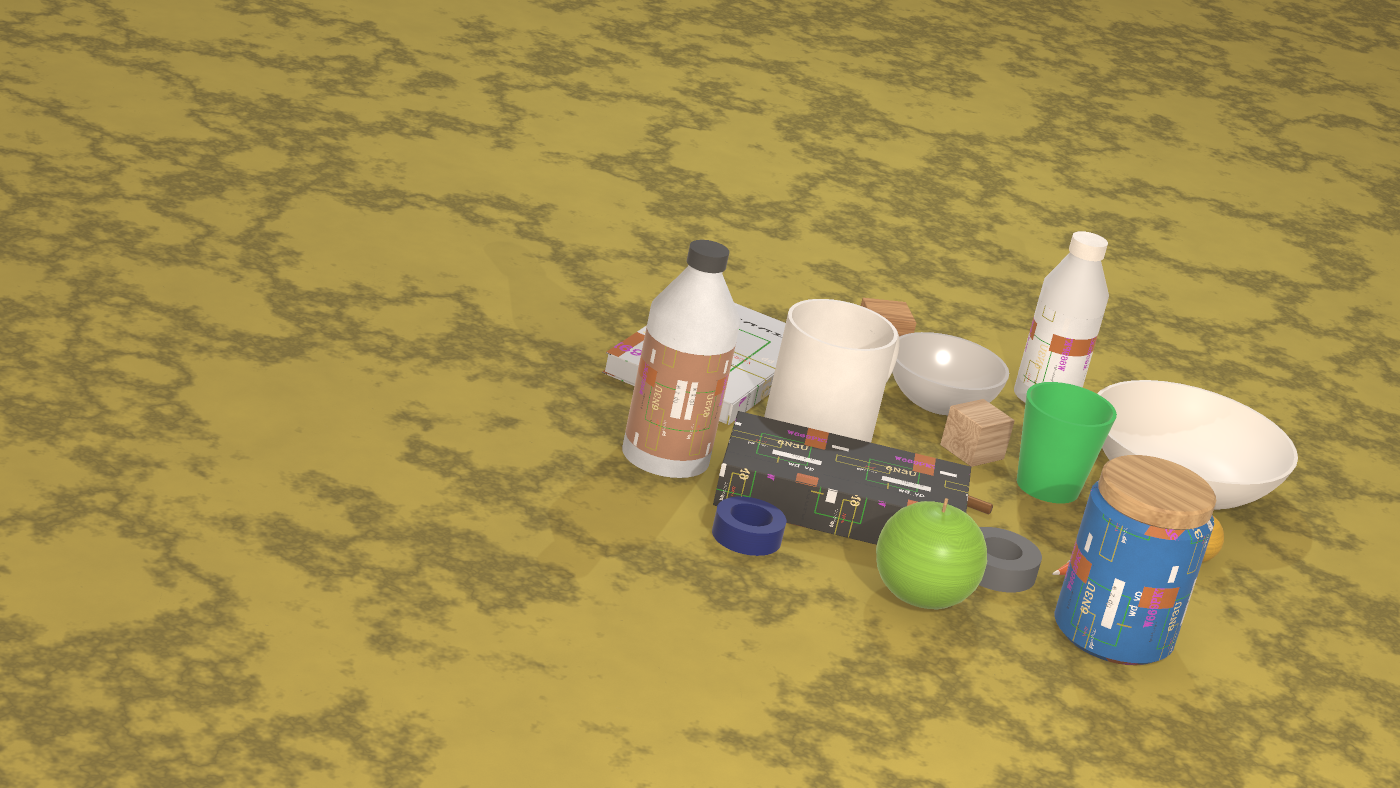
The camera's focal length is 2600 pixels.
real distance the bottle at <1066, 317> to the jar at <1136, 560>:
0.40 m
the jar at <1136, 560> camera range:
1.82 m
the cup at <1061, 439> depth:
2.03 m
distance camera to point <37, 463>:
1.82 m
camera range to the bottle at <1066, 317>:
2.17 m
